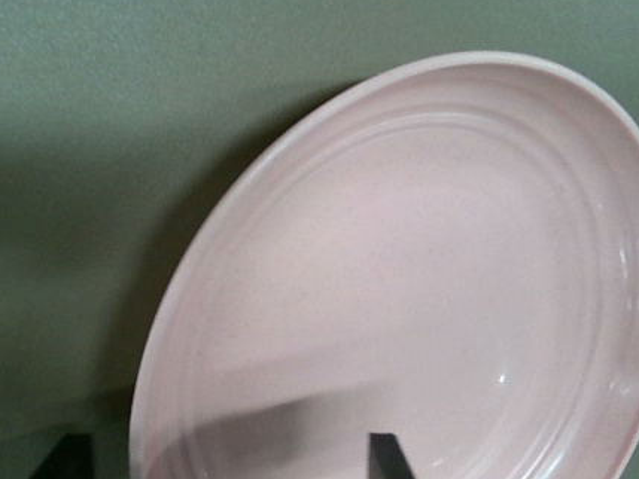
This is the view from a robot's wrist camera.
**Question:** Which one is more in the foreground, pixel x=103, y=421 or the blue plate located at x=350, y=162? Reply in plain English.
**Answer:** I'd need a view that shows the blue plate, and this one doesn't.

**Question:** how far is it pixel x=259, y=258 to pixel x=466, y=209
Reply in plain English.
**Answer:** 7.4 cm or so.

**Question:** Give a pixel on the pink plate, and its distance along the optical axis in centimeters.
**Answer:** x=426, y=290, 19.3 cm

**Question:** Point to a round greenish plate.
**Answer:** I can't tell, because I don't see any round greenish plate.

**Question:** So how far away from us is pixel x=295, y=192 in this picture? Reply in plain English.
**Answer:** Around 15.9 cm.

